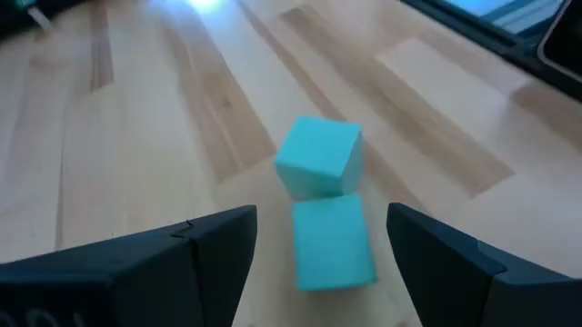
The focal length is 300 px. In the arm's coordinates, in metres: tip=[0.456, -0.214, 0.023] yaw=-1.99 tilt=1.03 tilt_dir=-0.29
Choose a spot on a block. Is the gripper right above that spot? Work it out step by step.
Block: pixel (334, 258)
Where the gripper would land: (322, 224)
Gap right in the picture ~ 0.003 m
Gap up in the picture ~ -0.014 m
Picture right, in the arm's axes = (cos(yaw), sin(yaw)) = (cos(-1.99), sin(-1.99)) = (-0.407, -0.913)
Picture up, in the arm's axes = (-sin(yaw), cos(yaw)) = (0.913, -0.407)
Move = gap right * picture right + gap up * picture up = 0.003 * (-0.407, -0.913) + (-0.014) * (0.913, -0.407) = (-0.014, 0.003) m
New position = tip + move = (0.456, -0.214) + (-0.014, 0.003) = (0.442, -0.211) m
Distance to move = sqrt((-0.014)**2 + 0.003**2) = 0.014 m
Lined up (within 0.02 m)? 0.014 < 0.02, so yes
